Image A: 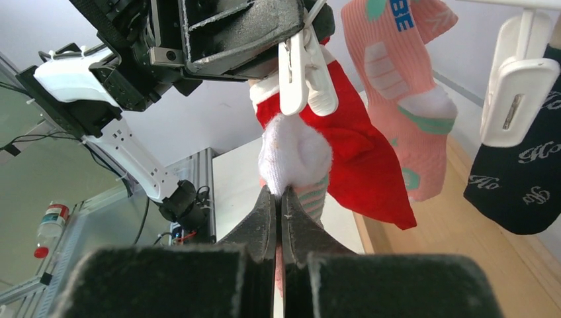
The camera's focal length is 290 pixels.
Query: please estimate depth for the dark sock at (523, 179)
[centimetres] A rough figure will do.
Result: About 23 centimetres.
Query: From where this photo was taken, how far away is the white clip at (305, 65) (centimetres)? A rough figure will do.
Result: About 14 centimetres.
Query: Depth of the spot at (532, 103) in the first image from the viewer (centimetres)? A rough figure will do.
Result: About 17 centimetres.
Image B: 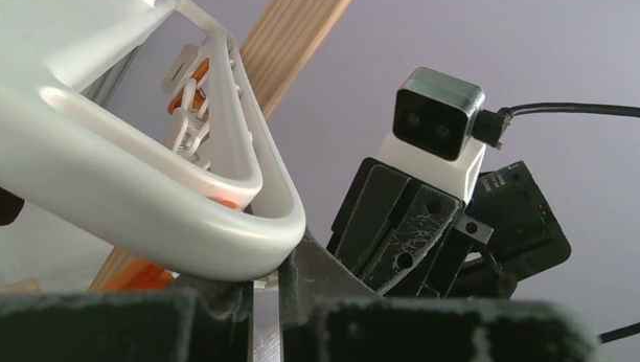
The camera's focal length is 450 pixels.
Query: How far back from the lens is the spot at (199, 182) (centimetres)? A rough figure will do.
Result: About 10 centimetres.
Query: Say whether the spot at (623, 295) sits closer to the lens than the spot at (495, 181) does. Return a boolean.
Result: False
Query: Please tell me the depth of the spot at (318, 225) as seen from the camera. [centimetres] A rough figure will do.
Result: About 74 centimetres.
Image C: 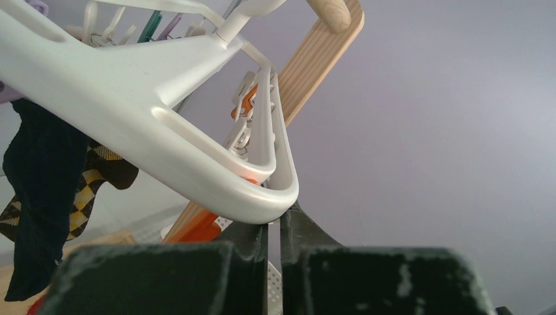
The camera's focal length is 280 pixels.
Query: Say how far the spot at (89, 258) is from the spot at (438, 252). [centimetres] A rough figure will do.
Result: About 4 centimetres.
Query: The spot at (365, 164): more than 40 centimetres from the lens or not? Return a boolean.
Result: True
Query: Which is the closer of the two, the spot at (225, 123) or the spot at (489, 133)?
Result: The spot at (489, 133).
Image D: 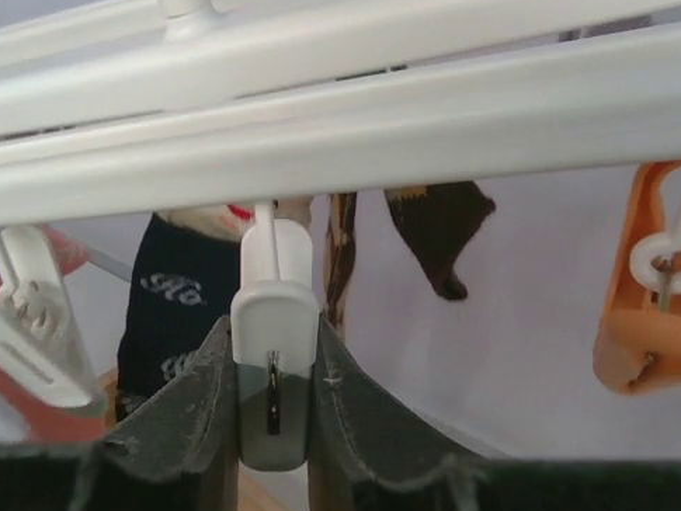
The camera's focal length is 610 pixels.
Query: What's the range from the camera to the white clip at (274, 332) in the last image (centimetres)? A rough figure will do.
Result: About 11 centimetres.
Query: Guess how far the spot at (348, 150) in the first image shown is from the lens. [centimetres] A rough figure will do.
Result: About 24 centimetres.
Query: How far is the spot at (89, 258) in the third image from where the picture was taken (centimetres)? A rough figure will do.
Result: About 3 centimetres.
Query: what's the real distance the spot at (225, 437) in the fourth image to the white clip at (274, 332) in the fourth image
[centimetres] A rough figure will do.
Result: About 4 centimetres.
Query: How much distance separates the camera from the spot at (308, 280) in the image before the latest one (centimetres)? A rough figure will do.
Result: About 3 centimetres.
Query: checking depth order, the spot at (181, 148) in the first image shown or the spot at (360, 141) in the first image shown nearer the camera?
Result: The spot at (360, 141) in the first image shown.
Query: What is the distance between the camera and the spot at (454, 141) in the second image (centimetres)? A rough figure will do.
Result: About 25 centimetres.
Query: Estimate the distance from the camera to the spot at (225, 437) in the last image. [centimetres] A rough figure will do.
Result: About 8 centimetres.
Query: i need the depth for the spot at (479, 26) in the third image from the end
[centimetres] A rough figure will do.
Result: About 61 centimetres.
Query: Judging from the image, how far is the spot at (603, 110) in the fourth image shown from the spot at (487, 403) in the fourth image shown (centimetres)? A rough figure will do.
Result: About 53 centimetres.
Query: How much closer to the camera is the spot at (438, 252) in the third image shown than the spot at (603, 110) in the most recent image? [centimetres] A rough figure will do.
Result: 7 centimetres.
